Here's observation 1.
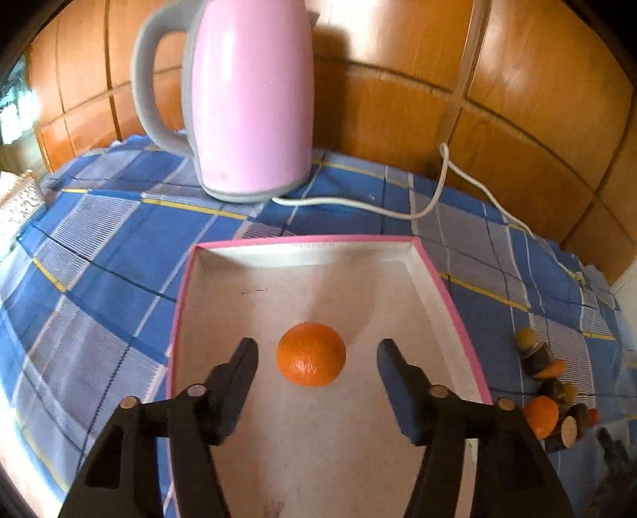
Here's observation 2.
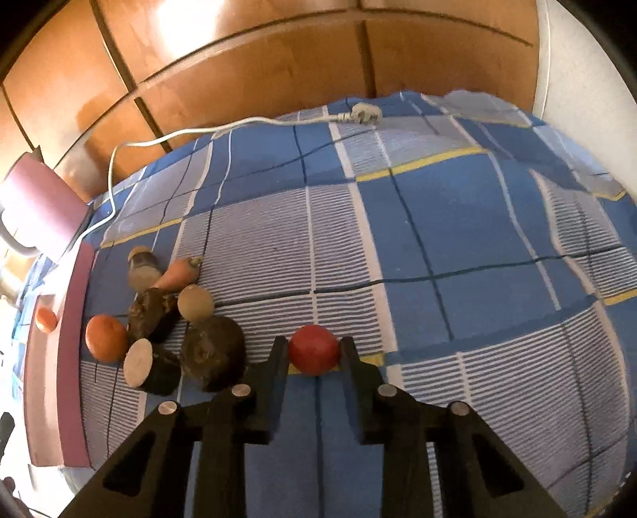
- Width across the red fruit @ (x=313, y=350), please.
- Around 0.025 meters, I'd say.
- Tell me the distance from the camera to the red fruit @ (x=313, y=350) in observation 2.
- Estimated at 0.108 meters.
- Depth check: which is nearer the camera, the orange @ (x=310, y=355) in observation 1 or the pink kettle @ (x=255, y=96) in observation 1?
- Closer: the orange
